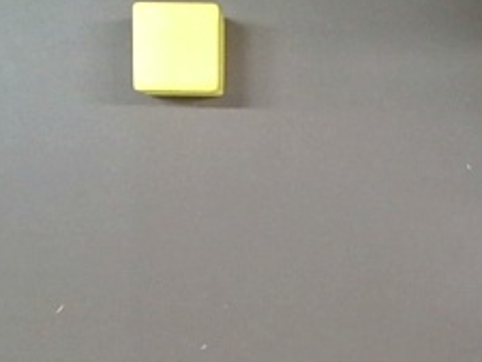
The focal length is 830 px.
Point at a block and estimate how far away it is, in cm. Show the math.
Pixel: (176, 35)
Endpoints: (178, 3), (178, 95)
Size in pixels = 95 - 3 = 92 px
Actual size: about 5.2 cm
Distance = focal length * actual size / size in pixels = 830 * 5.2 / 92 = 46.9 cm
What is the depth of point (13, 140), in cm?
53.3
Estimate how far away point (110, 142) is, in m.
0.533
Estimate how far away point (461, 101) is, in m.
0.527
